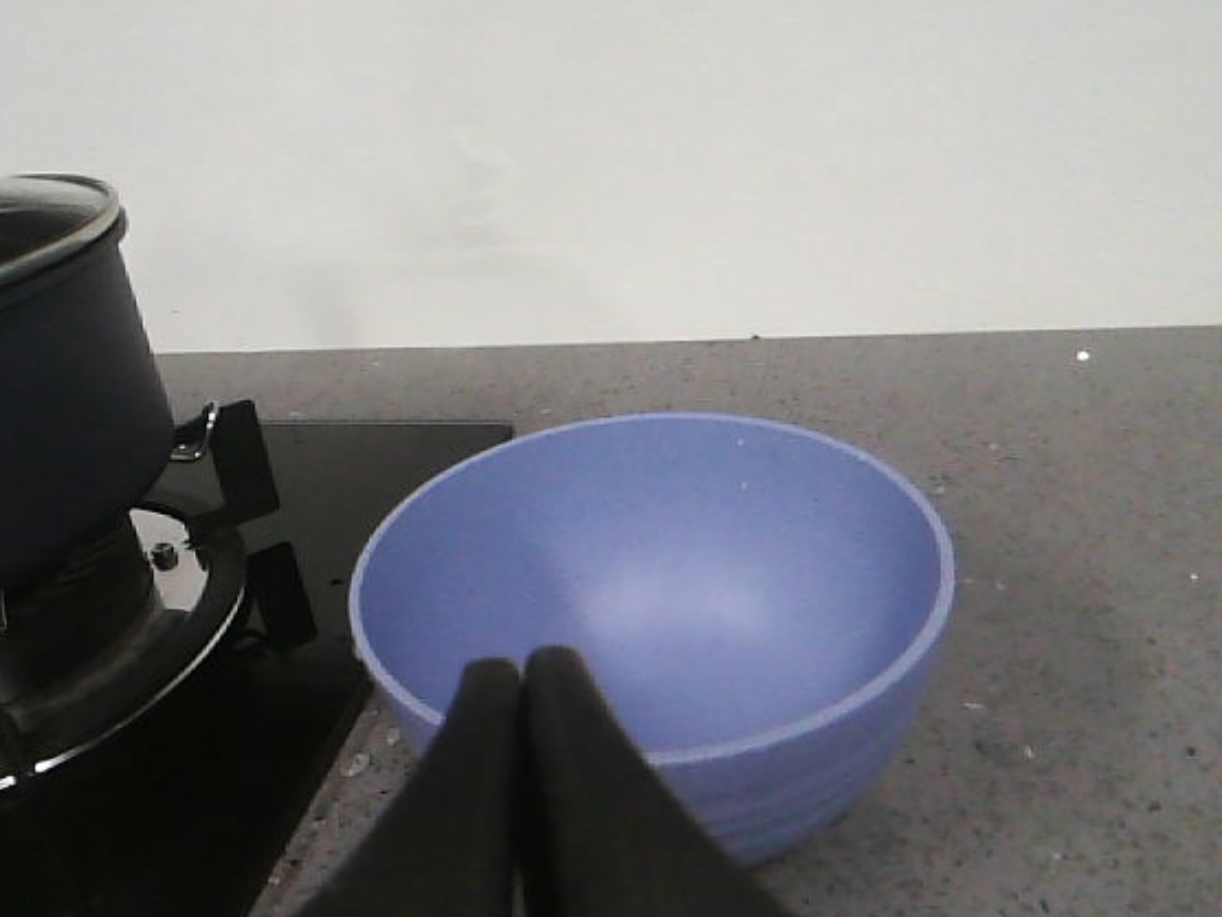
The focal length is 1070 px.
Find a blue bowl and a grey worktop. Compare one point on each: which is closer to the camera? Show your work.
Blue bowl: at (662, 594), depth ~ 34.6 cm
Grey worktop: at (1093, 509), depth ~ 39.5 cm
Depths: 34.6 < 39.5
Answer: blue bowl
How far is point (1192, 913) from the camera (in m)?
0.247
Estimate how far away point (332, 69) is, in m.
0.559
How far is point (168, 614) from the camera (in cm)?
38.9
